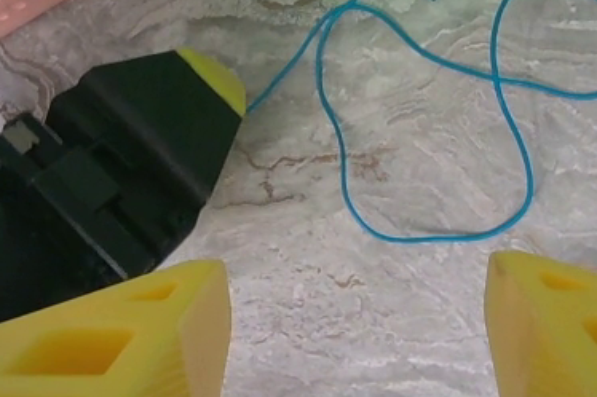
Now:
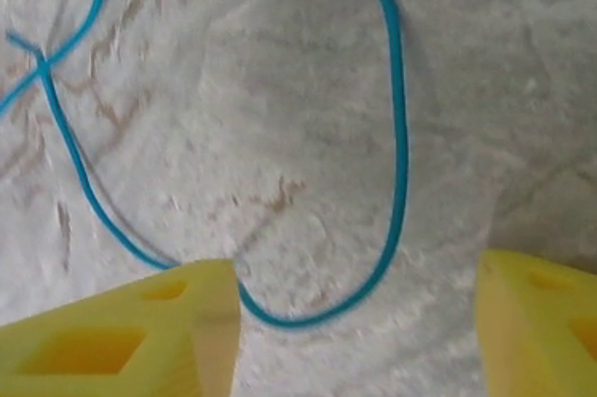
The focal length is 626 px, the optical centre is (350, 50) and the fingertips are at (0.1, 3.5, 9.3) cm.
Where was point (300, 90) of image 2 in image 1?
[389, 246]
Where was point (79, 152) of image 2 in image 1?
[229, 193]
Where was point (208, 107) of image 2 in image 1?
[334, 224]
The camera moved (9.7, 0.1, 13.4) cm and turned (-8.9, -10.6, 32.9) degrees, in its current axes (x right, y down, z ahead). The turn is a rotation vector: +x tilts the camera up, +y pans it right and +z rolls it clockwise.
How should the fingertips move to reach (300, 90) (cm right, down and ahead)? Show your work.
In image 1: (389, 246)
Lens distortion: small
Corrected for the turn = (389, 246) rotated by (8.9, 10.6, -32.9) degrees = (574, 69)
Shift in x = 574 - 300 = 274 px
Pixels from centre = 574 - 350 = 224 px
Depth = (focal length * move right - pixels from centre * move ahead) / shift = (626 * 9.7 - 224 * 13.4) / 274 = (6072.2 - 3001.6) / 274 = 3070.6 / 274 = 11.2 cm
Right of the camera = (x - centre x) * depth / focal length = (300 - 350) * 11.2 / 626 = -0.9 cm
Down from the camera = (y - centre y) * depth / focal length = (90 - 50) * 11.2 / 626 = 0.7 cm
Offset = (right, down, depth) - fingertips = (-0.9, 0.7, 11.2) - (0.1, 3.5, 9.3) = (-1.0, -2.8, 1.9) cm
Would the fingertips close on that exact spot? no
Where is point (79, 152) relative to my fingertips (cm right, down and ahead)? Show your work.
In image 1: (229, 193)
Lens distortion: small
Corrected for the turn = (229, 193) rotated by (8.9, 10.6, -32.9) degrees = (409, 107)
Shift in x = 409 - 79 = 330 px
Pixels from centre = 409 - 350 = 59 px
Depth = (focal length * move right - pixels from centre * move ahead) / shift = (626 * 9.7 - 59 * 13.4) / 330 = (6072.2 - 790.6) / 330 = 5281.6 / 330 = 16.0 cm
Right of the camera = (x - centre x) * depth / focal length = (79 - 350) * 16.0 / 626 = -6.9 cm
Down from the camera = (y - centre y) * depth / focal length = (152 - 50) * 16.0 / 626 = 2.6 cm
Offset = (right, down, depth) - fingertips = (-6.9, 2.6, 16.0) - (0.1, 3.5, 9.3) = (-7.0, -0.9, 6.7) cm
Would the fingertips close on that exact spot? no
